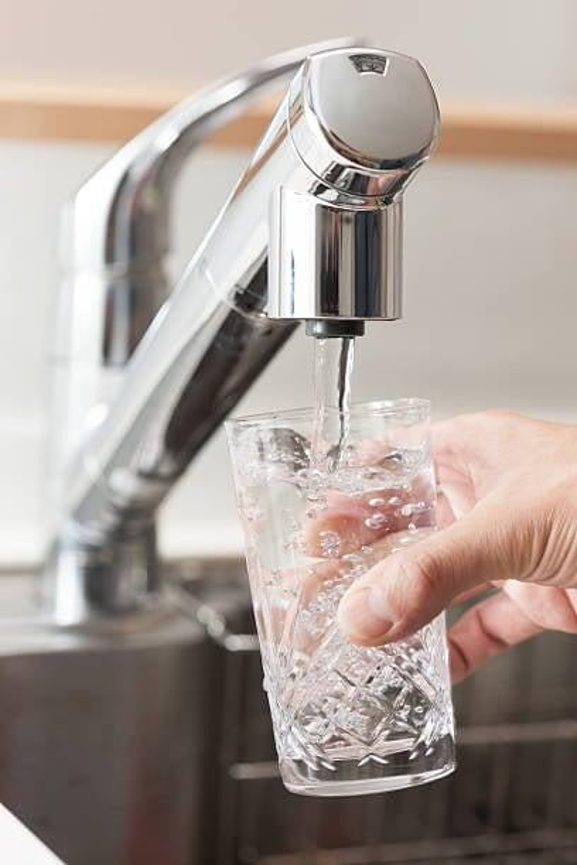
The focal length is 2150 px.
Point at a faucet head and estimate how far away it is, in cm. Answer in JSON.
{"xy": [348, 187], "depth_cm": 68.7}
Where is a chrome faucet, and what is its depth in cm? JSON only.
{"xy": [219, 298], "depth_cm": 80.7}
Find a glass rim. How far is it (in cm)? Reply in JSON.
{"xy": [355, 412], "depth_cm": 73.7}
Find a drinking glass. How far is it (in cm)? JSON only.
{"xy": [311, 577], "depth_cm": 74.0}
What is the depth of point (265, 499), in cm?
74.7
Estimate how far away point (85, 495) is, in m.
0.994
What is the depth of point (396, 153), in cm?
67.6
